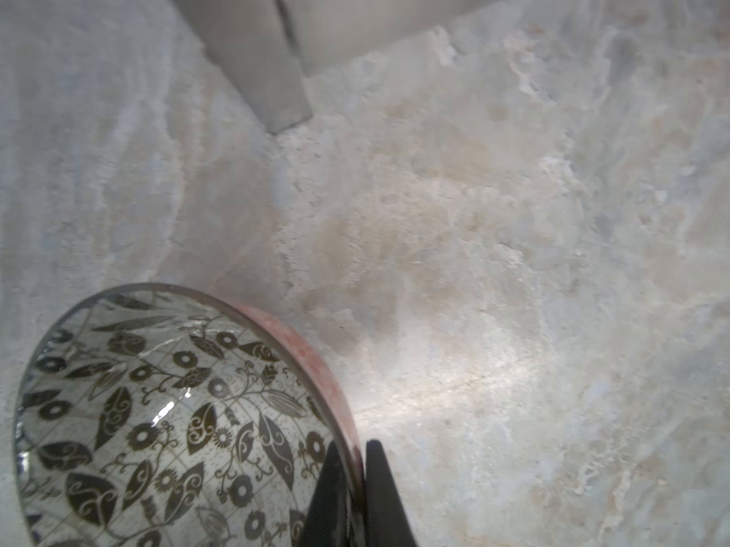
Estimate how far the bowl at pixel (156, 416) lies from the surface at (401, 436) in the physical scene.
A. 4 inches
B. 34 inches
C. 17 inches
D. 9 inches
A
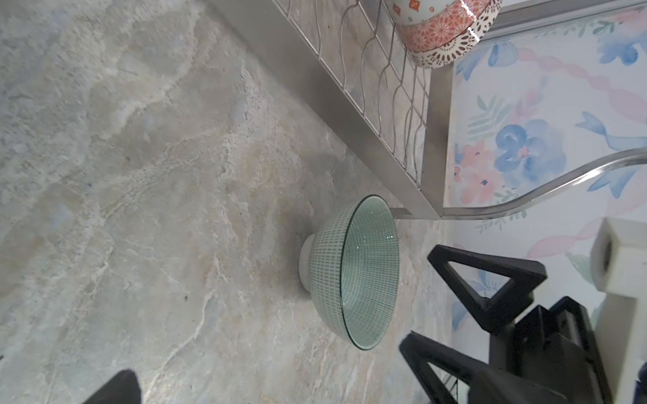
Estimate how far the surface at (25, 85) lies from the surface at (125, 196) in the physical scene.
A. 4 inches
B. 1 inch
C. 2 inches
C
